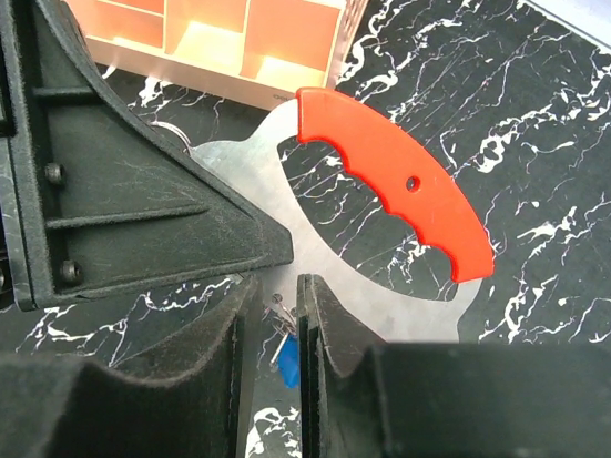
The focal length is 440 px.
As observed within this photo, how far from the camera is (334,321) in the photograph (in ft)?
0.32

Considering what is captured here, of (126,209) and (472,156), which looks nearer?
(126,209)

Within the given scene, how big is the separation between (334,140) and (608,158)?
14.81 inches

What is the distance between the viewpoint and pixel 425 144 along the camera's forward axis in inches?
16.69

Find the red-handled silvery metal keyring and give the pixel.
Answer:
(396,179)

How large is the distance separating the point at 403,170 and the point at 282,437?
260 mm

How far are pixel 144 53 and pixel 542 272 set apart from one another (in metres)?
0.42

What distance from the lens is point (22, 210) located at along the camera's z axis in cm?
11.7

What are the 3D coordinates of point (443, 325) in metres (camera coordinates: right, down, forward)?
(0.060, 0.042, 0.191)

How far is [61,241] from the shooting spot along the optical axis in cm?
12.8

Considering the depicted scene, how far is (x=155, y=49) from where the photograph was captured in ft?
1.48

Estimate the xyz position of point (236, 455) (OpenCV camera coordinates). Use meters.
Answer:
(-0.015, 0.051, 0.096)

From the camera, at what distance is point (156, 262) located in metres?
0.14

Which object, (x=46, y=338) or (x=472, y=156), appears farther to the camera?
(x=472, y=156)

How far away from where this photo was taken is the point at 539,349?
0.03 meters

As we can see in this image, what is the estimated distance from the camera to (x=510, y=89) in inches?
17.40

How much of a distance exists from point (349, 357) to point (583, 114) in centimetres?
46.4
